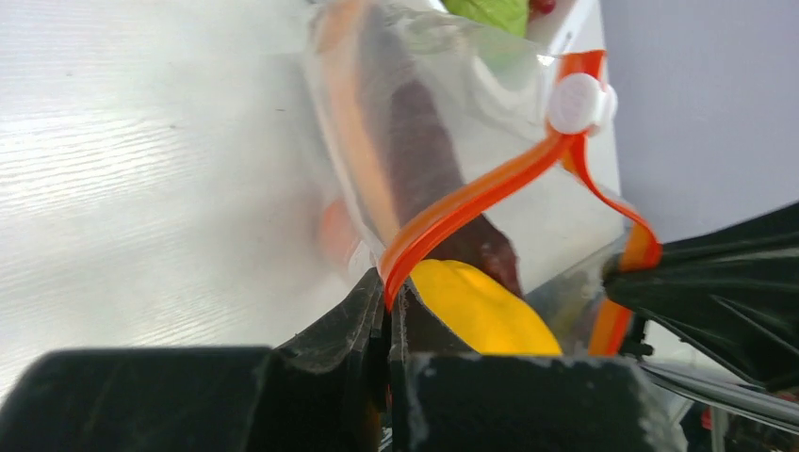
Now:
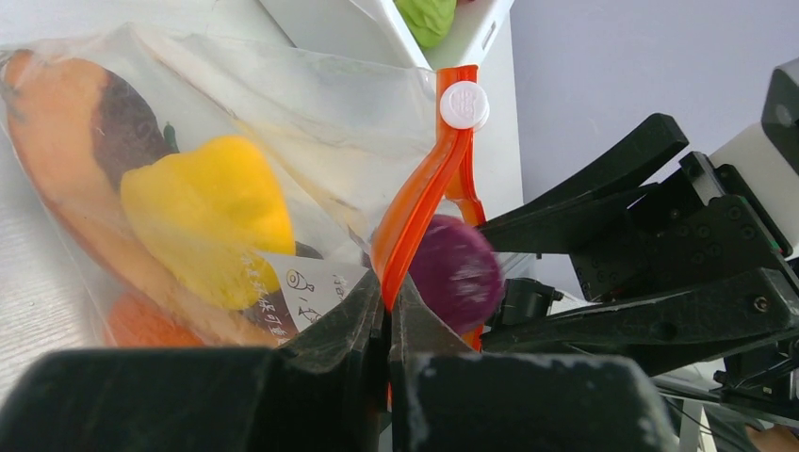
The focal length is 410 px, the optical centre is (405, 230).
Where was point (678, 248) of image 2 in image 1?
moved
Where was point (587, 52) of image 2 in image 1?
[694, 45]
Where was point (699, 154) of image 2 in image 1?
moved
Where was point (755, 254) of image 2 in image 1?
moved
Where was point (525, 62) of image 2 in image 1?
[621, 64]
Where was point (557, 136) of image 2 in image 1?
[661, 138]
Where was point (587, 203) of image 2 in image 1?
moved
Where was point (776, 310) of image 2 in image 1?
moved
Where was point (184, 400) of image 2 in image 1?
on the gripper
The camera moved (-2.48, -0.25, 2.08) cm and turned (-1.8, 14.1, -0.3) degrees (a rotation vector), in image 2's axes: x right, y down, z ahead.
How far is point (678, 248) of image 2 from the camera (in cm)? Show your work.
Same point in image 1: it moved, so can't triangulate
Depth by eye ~ 19.1 cm
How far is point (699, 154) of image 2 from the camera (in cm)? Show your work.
Same point in image 1: it moved, so can't triangulate
Depth by eye ~ 19.4 cm
